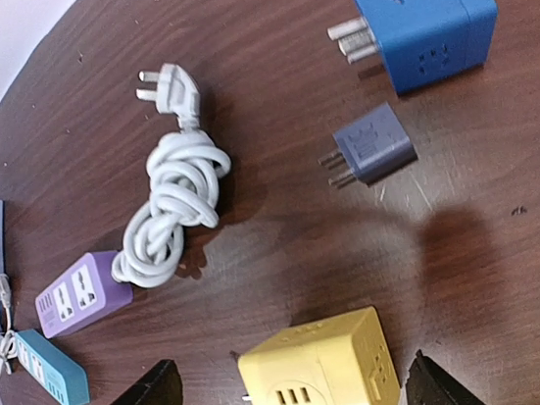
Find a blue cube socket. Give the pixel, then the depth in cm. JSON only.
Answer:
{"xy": [426, 14], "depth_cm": 11.4}

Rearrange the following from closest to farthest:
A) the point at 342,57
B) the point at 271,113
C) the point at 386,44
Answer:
1. the point at 386,44
2. the point at 342,57
3. the point at 271,113

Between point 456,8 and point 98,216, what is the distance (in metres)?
0.324

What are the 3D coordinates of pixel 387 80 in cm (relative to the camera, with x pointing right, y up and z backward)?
(6.9, 7.2, -17.9)

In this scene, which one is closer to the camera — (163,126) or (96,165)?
(163,126)

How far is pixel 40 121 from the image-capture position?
0.388 m

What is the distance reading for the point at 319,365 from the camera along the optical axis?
0.420ft

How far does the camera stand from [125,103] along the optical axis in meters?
0.288

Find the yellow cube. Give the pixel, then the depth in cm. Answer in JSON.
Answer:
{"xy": [323, 386], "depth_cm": 12.6}

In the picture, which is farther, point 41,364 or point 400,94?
point 41,364

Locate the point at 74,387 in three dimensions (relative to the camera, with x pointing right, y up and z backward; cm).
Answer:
(-22.4, -20.8, -29.2)

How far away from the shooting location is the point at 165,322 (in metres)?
0.249

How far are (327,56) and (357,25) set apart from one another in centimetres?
4.3

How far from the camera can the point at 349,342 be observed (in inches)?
4.91

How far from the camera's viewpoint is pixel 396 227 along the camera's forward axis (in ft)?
0.570

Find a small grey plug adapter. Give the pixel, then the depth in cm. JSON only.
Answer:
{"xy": [374, 145], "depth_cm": 15.4}

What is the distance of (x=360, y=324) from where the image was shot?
0.469 ft

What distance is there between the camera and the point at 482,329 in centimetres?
14.6

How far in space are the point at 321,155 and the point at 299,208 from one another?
0.114 feet

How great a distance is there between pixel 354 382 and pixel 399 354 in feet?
0.206
